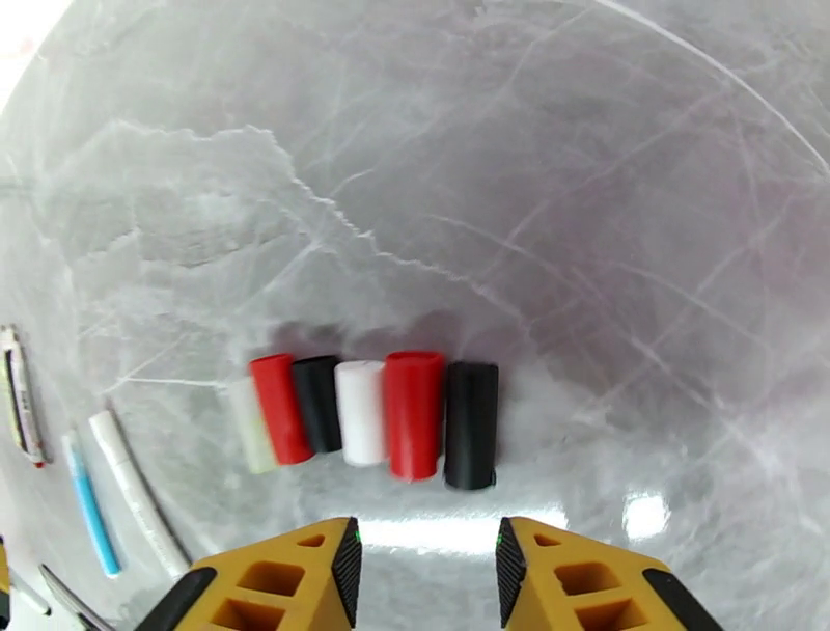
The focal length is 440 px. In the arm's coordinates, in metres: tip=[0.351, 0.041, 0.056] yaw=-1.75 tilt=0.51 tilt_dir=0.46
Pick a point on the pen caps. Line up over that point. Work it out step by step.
Pen caps: at (375, 410)
Going straight down, the gripper lands at: (472, 475)
Offset right in the image ≈ -0.031 m
Offset up in the image ≈ 0.018 m
Image right, in the arm's axes = (cos(yaw), sin(yaw)) = (cos(-1.75), sin(-1.75)) = (-0.178, -0.984)
Image up, in the arm's axes = (-sin(yaw), cos(yaw)) = (0.984, -0.178)
Move = offset right * image right + offset up * image up = -0.031 * (-0.178, -0.984) + 0.018 * (0.984, -0.178) = (0.023, 0.027) m
Target = tip + move = (0.351, 0.041) + (0.023, 0.027) = (0.374, 0.068) m
Length of the move = sqrt(0.023^2 + 0.027^2) = 0.035 m
Lined up to begin with (within 0.02 m)? 0.035 >= 0.02, so no
